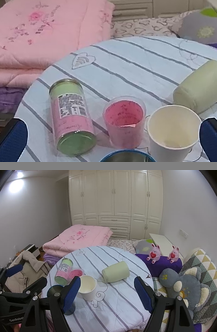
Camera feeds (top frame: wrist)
Relative to the camera, the pink-and-green labelled canister at (x=71, y=117) sits at a depth of 307 mm.
Along the camera's viewing axis, the folded pink quilt at (x=28, y=40) is 1012 mm out.
For the pink-and-green labelled canister at (x=71, y=117), the width is 60 mm.
